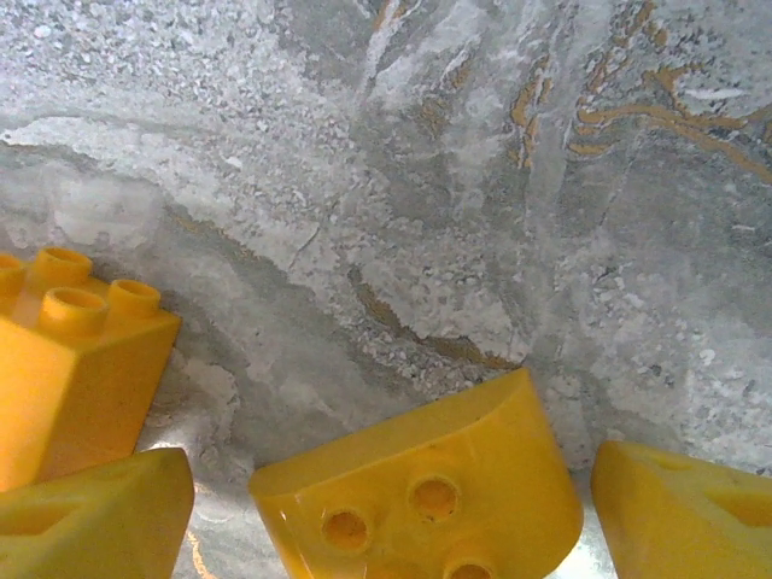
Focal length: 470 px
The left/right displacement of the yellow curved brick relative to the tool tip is five millimetres right.
